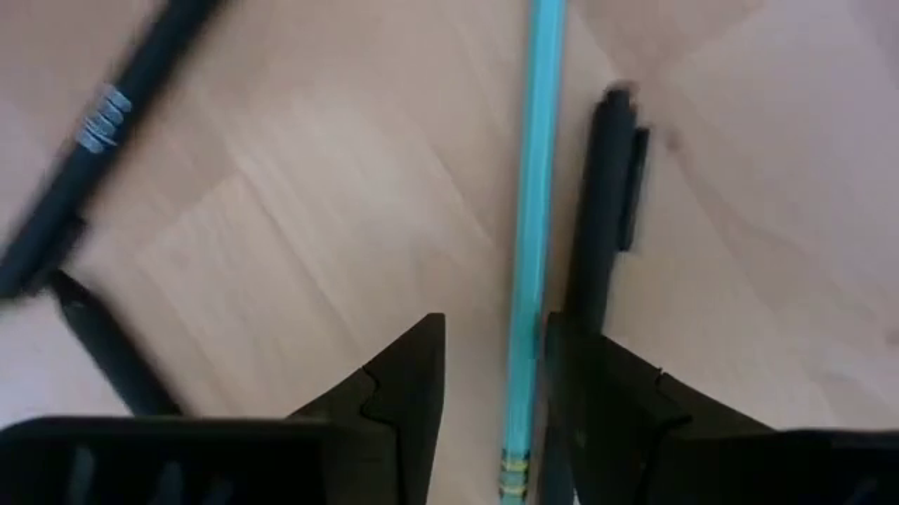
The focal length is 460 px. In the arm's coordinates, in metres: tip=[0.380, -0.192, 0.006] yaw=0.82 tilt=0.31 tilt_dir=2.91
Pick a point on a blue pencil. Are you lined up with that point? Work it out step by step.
Blue pencil: pixel (548, 41)
Going straight down, the gripper lands at: (497, 329)
Error right in the image ≈ 0.012 m
Error up in the image ≈ 0.068 m
Image right, in the arm's axes = (cos(yaw), sin(yaw)) = (cos(0.82), sin(0.82)) = (0.682, 0.731)
Image up, in the arm's axes = (-sin(yaw), cos(yaw)) = (-0.731, 0.682)
Move = error right * image right + error up * image up = 0.012 * (0.682, 0.731) + 0.068 * (-0.731, 0.682) = (-0.042, 0.055) m
New position = tip + move = (0.380, -0.192) + (-0.042, 0.055) = (0.338, -0.137) m
Length of the move = sqrt((-0.042)^2 + 0.055^2) = 0.069 m
Lined up (within 0.02 m)? 0.069 >= 0.02, so no
